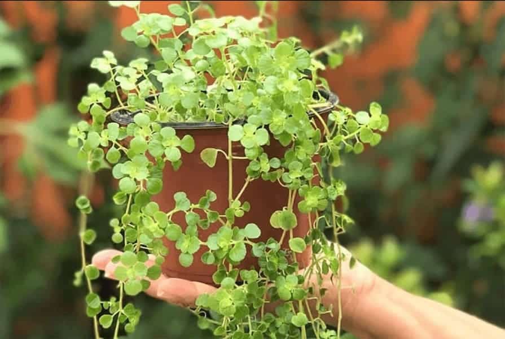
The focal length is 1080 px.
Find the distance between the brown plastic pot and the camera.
652mm.
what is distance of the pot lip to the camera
634mm.
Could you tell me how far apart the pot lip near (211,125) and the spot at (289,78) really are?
55mm.
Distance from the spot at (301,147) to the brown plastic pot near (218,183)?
58mm.
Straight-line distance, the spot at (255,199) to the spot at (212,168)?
34mm.
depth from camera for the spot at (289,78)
618mm.
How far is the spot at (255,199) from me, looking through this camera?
658mm.
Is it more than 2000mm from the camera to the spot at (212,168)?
No.
